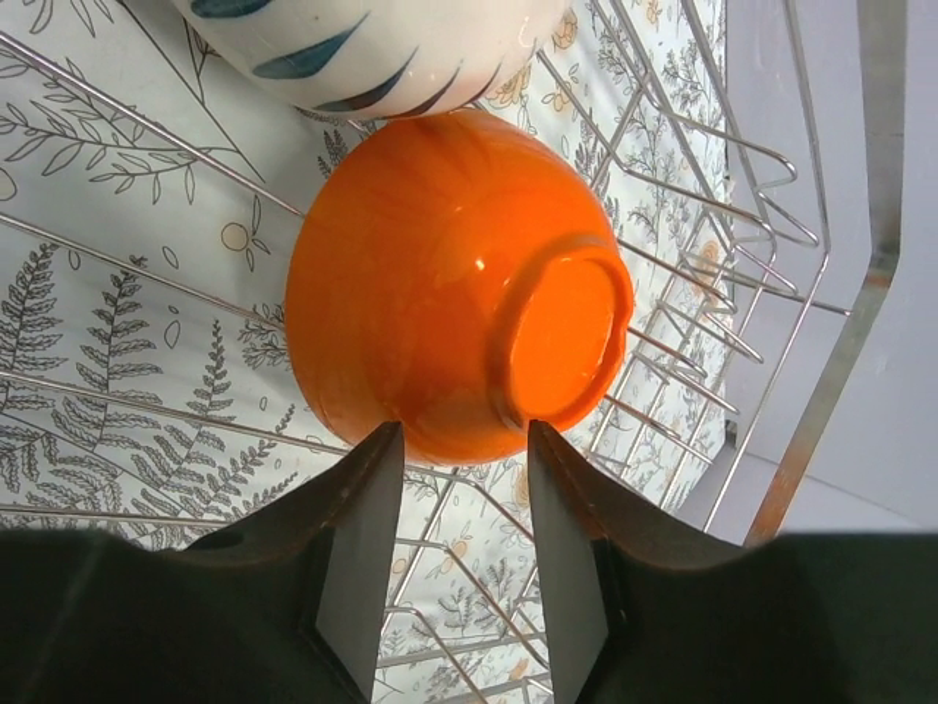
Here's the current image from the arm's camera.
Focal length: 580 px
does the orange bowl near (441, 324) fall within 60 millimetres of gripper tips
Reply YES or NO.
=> YES
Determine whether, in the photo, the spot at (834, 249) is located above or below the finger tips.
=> above
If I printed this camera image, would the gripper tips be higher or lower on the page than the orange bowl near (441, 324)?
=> lower
